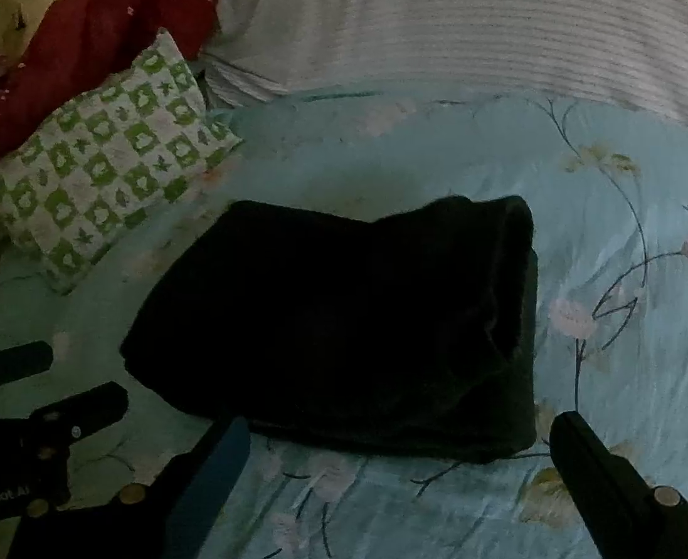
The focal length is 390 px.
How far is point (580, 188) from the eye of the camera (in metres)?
0.249

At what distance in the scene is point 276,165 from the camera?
0.410m

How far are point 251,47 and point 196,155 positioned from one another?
0.587ft

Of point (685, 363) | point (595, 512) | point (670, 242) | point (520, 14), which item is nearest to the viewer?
point (595, 512)

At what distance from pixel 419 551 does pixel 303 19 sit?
527 millimetres

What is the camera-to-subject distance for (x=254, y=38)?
1.516 ft

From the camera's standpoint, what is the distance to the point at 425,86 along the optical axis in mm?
387

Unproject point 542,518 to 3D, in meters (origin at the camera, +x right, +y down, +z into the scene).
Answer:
(0.085, 0.107, 0.131)

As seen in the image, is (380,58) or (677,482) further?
(380,58)

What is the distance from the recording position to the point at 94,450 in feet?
0.735

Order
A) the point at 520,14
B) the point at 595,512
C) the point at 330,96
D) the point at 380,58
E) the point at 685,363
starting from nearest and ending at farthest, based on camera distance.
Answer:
the point at 595,512
the point at 685,363
the point at 520,14
the point at 380,58
the point at 330,96

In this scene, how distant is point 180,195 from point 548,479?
47.9cm

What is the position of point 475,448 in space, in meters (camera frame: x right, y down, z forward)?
(0.054, 0.072, 0.146)

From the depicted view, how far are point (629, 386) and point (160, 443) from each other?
28.2 centimetres

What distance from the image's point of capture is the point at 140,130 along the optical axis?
420 mm

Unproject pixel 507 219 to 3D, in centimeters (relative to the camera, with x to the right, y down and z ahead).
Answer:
(7.3, -2.8, 16.3)

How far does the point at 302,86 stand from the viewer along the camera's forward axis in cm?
48.3

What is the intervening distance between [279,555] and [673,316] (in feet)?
0.867

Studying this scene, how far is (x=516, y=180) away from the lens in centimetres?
27.4

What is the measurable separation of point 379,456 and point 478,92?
0.347 metres

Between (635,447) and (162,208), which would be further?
(162,208)

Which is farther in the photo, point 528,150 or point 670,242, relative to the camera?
point 528,150

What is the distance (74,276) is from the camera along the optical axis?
396 mm
